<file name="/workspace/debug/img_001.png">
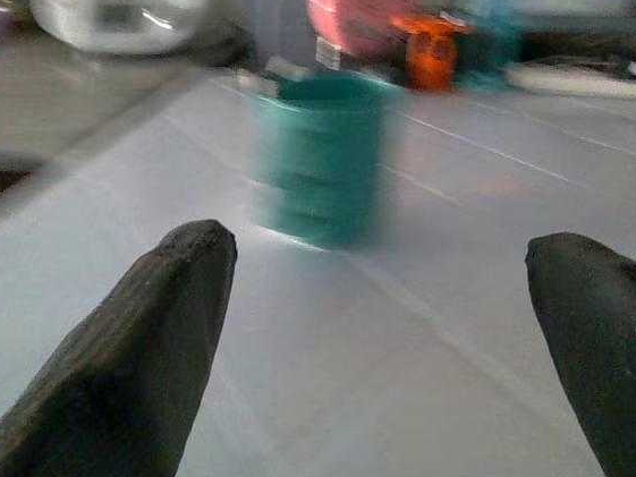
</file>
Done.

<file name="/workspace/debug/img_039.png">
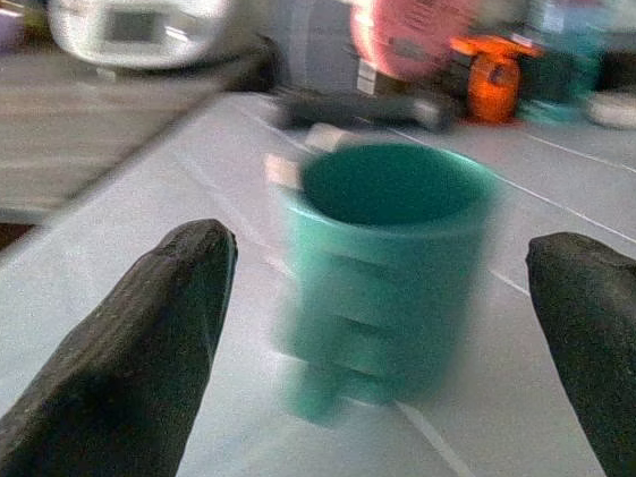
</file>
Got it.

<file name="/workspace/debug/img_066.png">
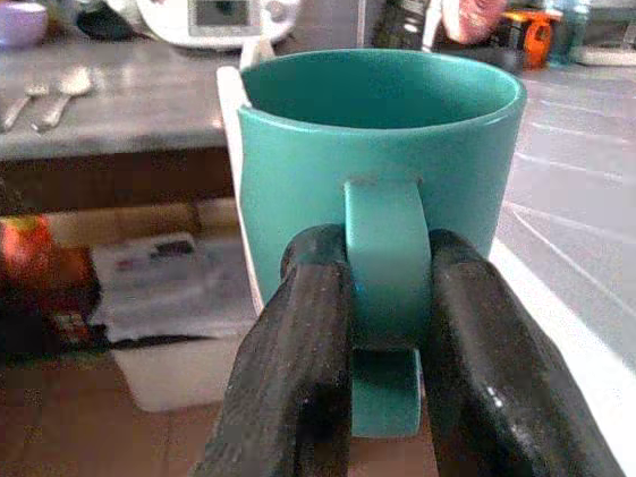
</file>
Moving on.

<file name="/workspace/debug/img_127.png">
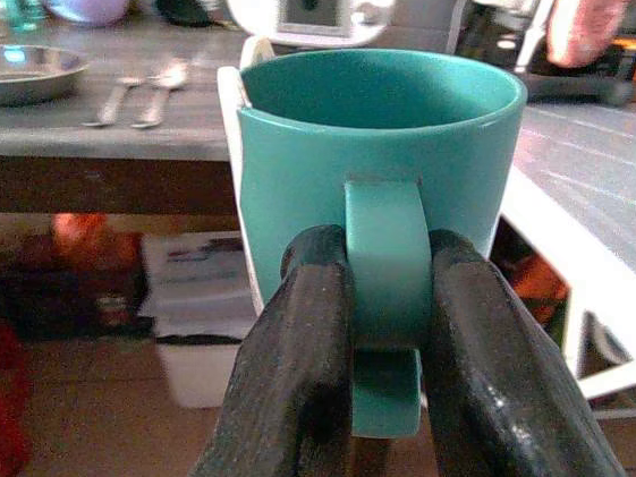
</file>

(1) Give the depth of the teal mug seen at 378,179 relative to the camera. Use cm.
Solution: 9.0 cm.
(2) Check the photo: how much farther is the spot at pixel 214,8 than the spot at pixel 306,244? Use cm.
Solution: 83.8 cm.
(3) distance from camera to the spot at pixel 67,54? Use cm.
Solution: 52.8 cm.
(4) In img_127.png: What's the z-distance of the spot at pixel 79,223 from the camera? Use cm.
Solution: 102.1 cm.
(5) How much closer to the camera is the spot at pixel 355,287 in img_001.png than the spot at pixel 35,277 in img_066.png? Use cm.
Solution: 82.8 cm.
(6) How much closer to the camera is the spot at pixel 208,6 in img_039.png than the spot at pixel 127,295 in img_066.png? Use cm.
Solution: 28.3 cm.
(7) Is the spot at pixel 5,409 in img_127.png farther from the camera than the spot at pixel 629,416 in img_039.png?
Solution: Yes.
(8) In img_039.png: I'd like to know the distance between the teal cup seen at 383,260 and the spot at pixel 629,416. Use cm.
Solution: 8.1 cm.
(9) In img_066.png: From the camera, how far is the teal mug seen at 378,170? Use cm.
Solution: 8.9 cm.
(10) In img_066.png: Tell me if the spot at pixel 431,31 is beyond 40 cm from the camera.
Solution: Yes.
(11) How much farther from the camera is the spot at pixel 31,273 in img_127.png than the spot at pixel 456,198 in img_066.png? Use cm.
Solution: 95.9 cm.
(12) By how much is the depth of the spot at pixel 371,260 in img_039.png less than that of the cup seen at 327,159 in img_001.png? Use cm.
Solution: 9.9 cm.
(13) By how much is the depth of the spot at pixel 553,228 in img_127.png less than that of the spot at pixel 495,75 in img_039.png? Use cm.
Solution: 11.5 cm.
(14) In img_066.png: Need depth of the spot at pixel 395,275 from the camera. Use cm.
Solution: 7.7 cm.
